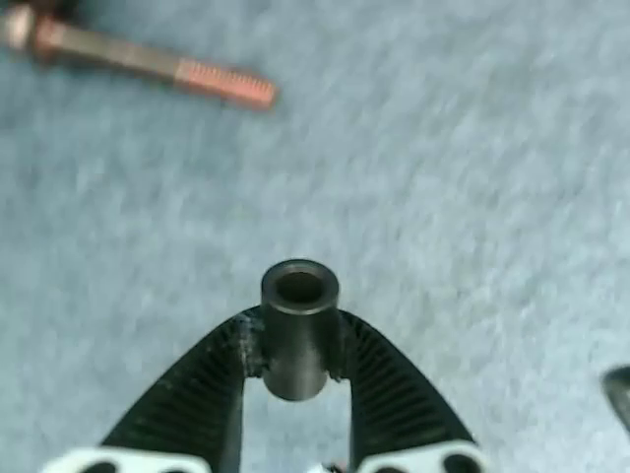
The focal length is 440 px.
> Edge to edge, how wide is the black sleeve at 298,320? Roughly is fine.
roughly 0.02 m
